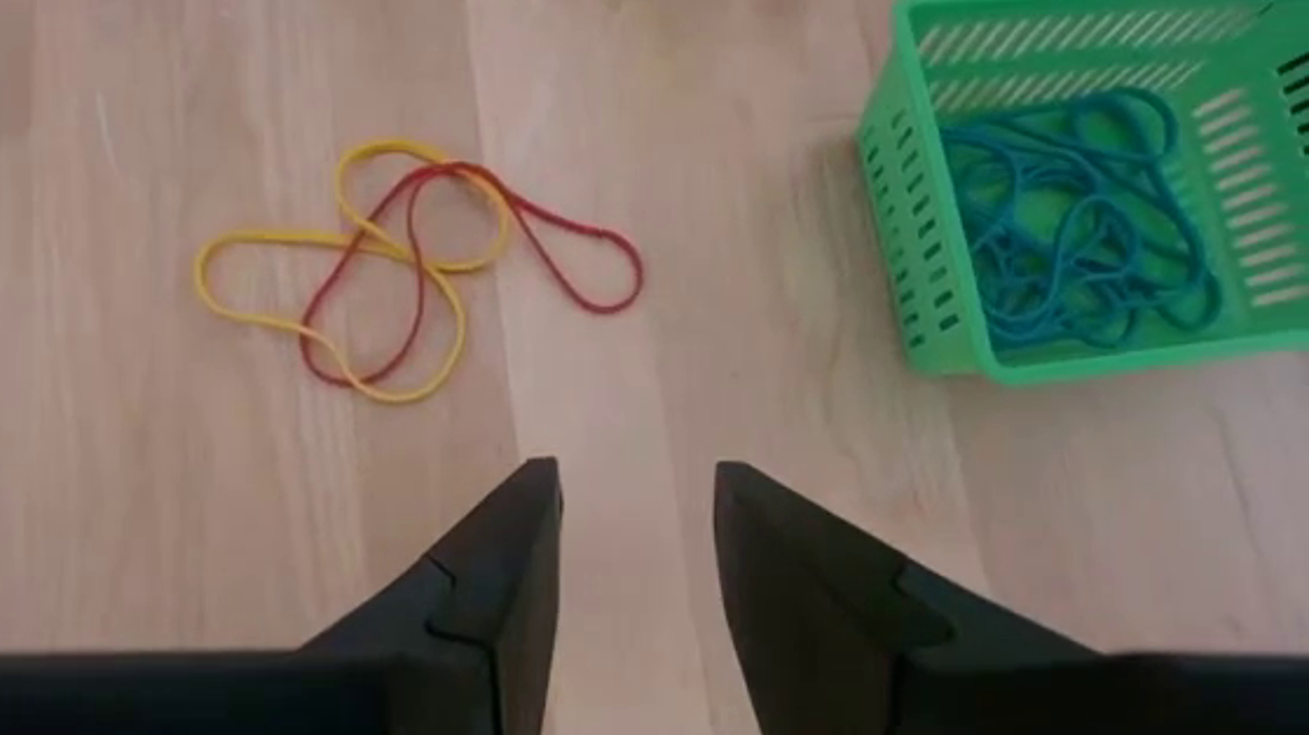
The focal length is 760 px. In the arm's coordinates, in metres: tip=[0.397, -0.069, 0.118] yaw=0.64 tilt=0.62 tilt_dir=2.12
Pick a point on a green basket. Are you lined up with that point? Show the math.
Green basket: at (1080, 186)
Going straight down, the gripper lands at: (577, 529)
Error right in the picture ≈ 0.175 m
Error up in the picture ≈ 0.116 m
Picture right, in the arm's axes = (cos(yaw), sin(yaw)) = (cos(0.64), sin(0.64)) = (0.802, 0.597)
Picture up, in the arm's axes = (-sin(yaw), cos(yaw)) = (-0.597, 0.802)
Move = error right * picture right + error up * picture up = 0.175 * (0.802, 0.597) + 0.116 * (-0.597, 0.802) = (0.071, 0.198) m
Target = tip + move = (0.397, -0.069) + (0.071, 0.198) = (0.468, 0.129) m
Length of the move = sqrt(0.071^2 + 0.198^2) = 0.210 m
Lined up (within 0.02 m)? 0.210 >= 0.02, so no
